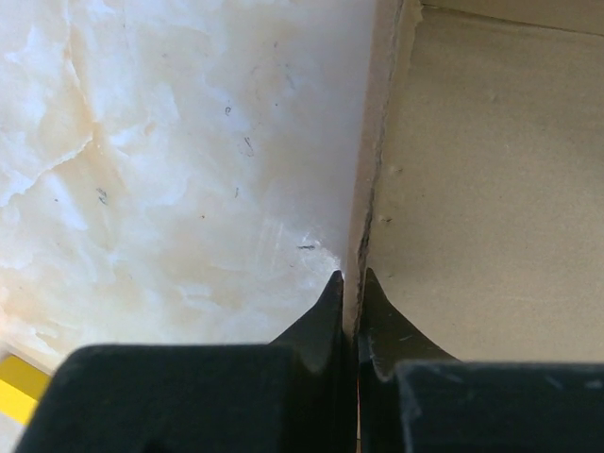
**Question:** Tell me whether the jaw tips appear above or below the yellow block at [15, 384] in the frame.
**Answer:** above

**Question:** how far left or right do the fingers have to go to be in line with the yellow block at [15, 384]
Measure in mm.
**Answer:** 166 mm to the left

